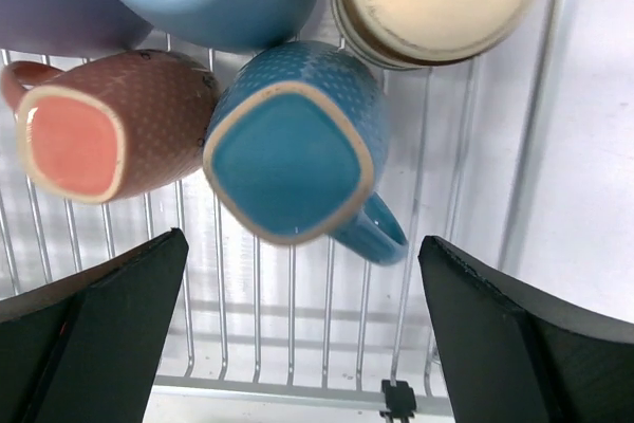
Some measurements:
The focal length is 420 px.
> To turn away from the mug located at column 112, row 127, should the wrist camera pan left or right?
right
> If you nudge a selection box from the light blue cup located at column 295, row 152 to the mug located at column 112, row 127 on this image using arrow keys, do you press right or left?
left
